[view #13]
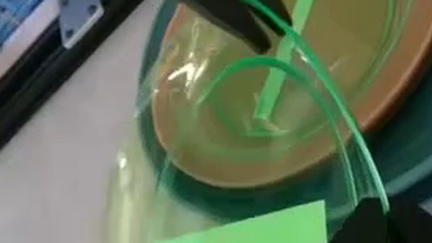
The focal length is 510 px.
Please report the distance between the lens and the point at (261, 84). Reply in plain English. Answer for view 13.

In camera coordinates, the point at (261, 84) has a depth of 24.3 cm.

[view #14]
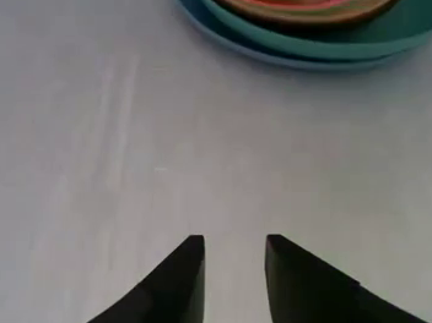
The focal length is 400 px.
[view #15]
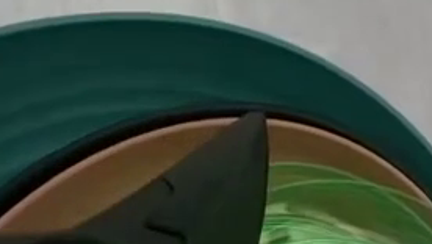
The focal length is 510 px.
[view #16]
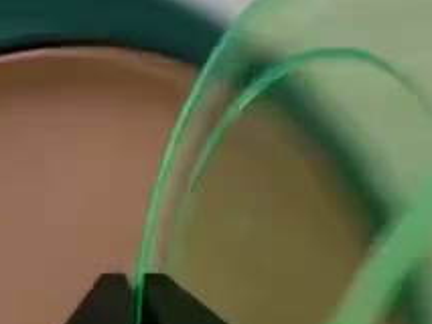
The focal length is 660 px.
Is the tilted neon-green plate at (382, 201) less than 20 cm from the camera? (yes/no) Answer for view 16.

No.

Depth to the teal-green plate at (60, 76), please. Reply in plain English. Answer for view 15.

The camera is separated from the teal-green plate at (60, 76) by 16.9 cm.

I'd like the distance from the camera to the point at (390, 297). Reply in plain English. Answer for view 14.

The estimated depth of the point at (390, 297) from the camera is 23.4 cm.

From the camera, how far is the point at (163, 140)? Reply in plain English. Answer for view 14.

The point at (163, 140) lies at roughly 29.6 cm from the camera.

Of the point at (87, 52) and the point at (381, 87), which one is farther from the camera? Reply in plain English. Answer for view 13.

Comparing how far the point at (381, 87) and the point at (87, 52) are from the camera, the farther is the point at (87, 52).

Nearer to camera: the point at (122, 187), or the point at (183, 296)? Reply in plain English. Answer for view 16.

Comparing the point at (122, 187) and the point at (183, 296), the smaller distance from the camera belongs to the point at (183, 296).

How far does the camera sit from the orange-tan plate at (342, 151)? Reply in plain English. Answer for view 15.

The orange-tan plate at (342, 151) appears at a camera distance of 18.0 cm.

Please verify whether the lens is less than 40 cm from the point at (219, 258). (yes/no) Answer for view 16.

Yes.

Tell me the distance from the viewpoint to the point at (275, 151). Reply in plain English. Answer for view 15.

The point at (275, 151) has a depth from the camera of 17.7 cm.

